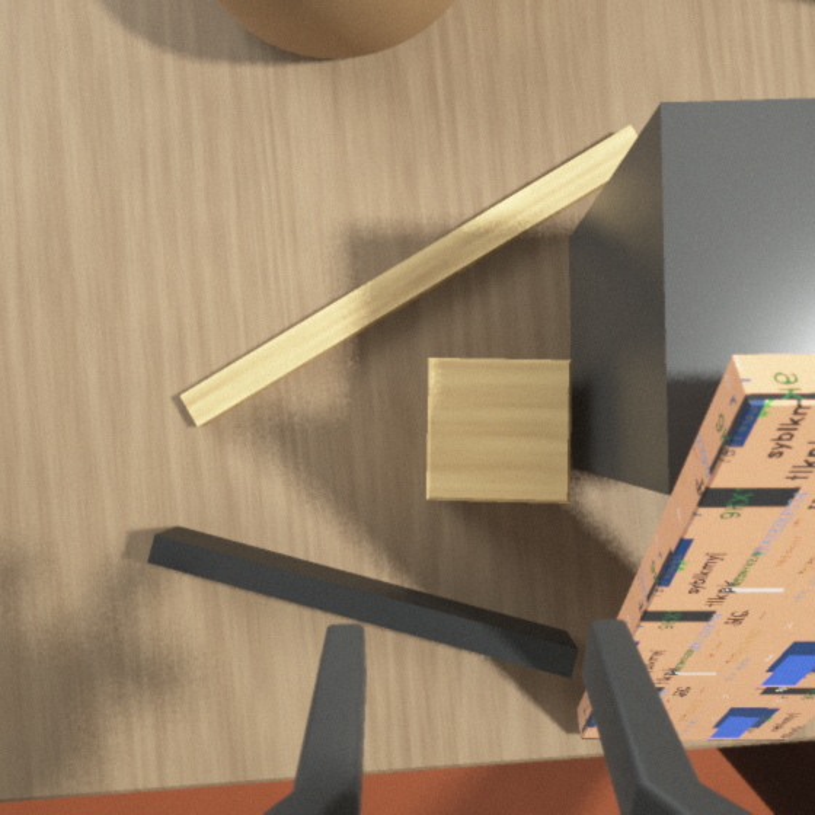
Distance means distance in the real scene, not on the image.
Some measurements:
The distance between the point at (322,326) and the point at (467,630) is 11.0cm.
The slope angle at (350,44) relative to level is 80°.
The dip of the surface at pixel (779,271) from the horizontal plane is 0°.
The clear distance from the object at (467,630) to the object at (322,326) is 3.6cm.
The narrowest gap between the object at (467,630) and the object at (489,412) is 3.5cm.
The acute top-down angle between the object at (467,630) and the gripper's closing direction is 15°.
